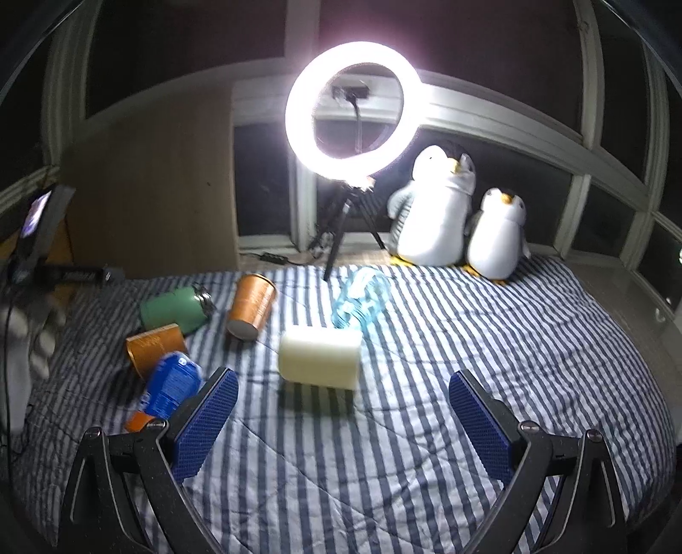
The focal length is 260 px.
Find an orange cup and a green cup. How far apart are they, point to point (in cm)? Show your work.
Orange cup: pixel (252, 304), depth: about 36.2 cm
Green cup: pixel (188, 306), depth: about 35.3 cm
Gap in the image plane: about 10.6 cm
Depth gap = 36.2 - 35.3 = 0.9 cm
Distance = sqrt(gap in the image plane^2 + depth gap^2) = sqrt(10.6^2 + 0.9^2) = 10.6 cm
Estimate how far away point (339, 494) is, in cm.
20.9
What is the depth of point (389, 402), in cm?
30.1
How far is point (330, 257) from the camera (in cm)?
51.0
